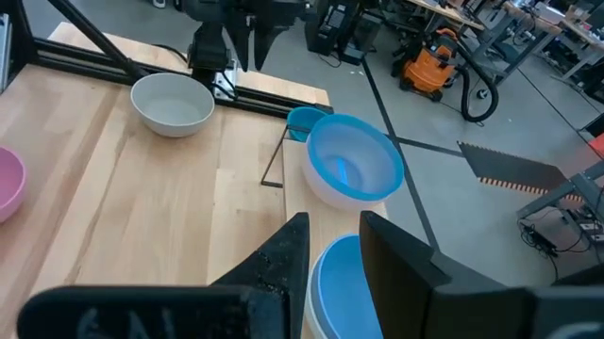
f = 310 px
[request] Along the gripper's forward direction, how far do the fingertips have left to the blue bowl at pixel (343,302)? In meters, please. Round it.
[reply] ~0.21m
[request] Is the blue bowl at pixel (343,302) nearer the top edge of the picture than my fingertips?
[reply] no
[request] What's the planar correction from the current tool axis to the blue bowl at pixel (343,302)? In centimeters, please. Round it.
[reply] 4cm to the right; 24cm down
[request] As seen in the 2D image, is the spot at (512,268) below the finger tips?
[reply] yes
